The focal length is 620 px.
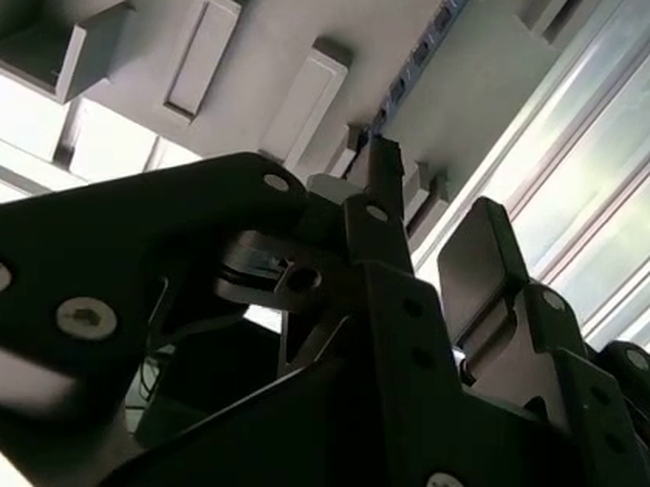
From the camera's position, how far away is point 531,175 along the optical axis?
28.1 centimetres

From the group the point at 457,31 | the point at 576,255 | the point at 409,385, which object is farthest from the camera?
the point at 576,255

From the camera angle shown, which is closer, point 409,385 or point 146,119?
point 409,385

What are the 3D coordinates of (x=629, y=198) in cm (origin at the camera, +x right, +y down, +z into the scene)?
(14.5, -2.2, 28.0)

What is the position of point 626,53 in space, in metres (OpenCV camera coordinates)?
(0.127, -0.080, 0.246)

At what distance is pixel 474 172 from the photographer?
278 mm

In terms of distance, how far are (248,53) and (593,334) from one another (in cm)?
23.1

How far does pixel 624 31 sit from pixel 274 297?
209 mm

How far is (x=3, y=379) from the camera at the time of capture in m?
0.068

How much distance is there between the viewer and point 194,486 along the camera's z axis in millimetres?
63

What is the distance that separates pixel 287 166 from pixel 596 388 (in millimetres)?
198

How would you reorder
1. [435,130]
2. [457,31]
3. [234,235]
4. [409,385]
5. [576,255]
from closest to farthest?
[409,385]
[234,235]
[457,31]
[435,130]
[576,255]

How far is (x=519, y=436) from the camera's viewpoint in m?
0.085

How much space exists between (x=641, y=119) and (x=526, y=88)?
0.057m

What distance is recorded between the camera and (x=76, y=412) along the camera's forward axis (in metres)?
0.070

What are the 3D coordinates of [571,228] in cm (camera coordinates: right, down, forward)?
(12.2, -0.8, 29.3)

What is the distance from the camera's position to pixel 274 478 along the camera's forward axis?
67mm

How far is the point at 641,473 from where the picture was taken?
0.263 feet

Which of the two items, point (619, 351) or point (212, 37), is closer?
point (619, 351)

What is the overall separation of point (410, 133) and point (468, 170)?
32 mm

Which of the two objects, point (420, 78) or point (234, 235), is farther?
point (420, 78)

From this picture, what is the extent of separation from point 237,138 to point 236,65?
0.109 feet

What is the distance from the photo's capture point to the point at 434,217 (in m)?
0.267
